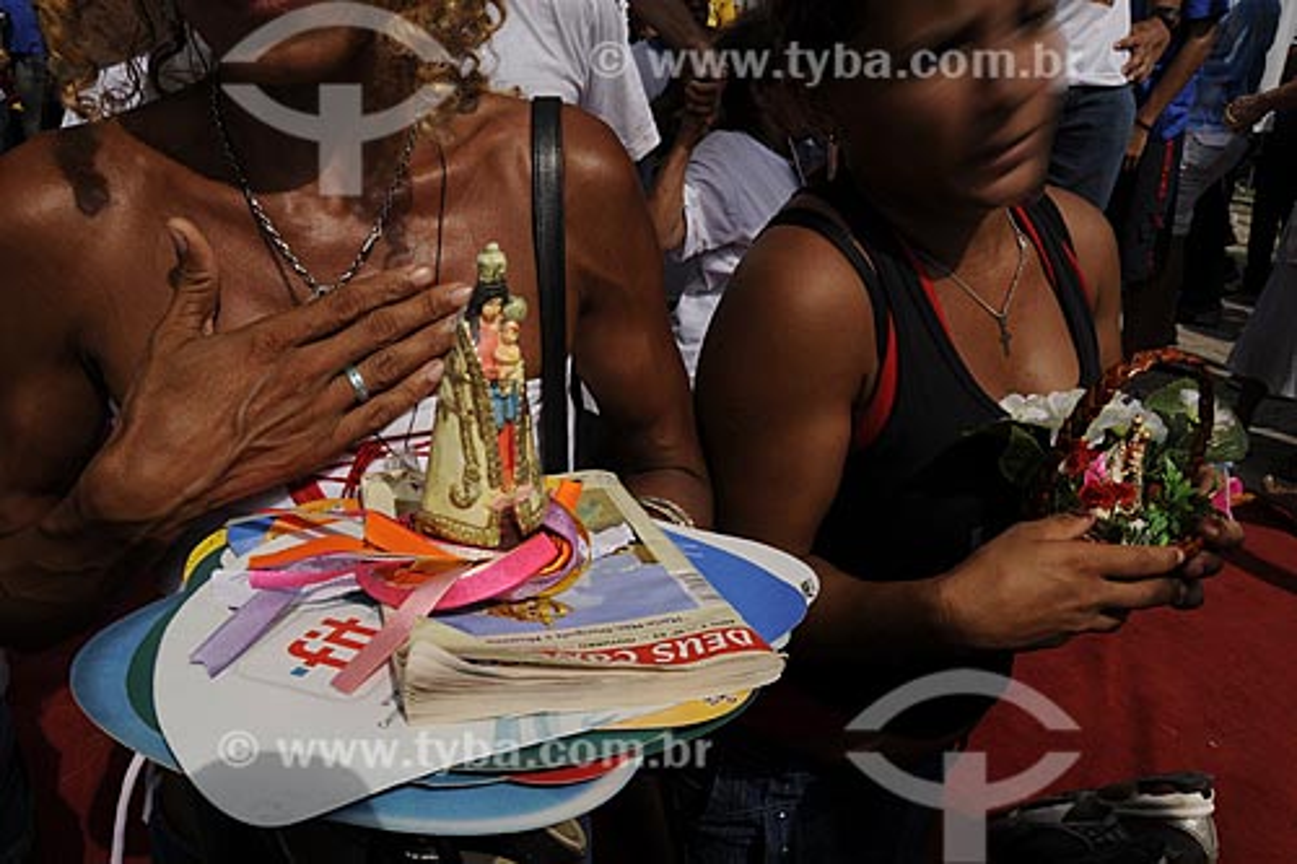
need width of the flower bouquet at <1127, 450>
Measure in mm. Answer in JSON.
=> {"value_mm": 185}
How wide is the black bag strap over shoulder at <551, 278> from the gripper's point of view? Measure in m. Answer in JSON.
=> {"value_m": 0.020}
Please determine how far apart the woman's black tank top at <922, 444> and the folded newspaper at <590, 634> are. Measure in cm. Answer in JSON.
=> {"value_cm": 38.8}
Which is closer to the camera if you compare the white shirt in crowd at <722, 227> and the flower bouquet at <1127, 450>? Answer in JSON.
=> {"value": "flower bouquet"}
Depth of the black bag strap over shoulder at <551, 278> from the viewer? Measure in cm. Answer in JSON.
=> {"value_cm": 130.3}
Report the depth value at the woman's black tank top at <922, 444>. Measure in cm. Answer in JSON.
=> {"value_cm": 134.0}
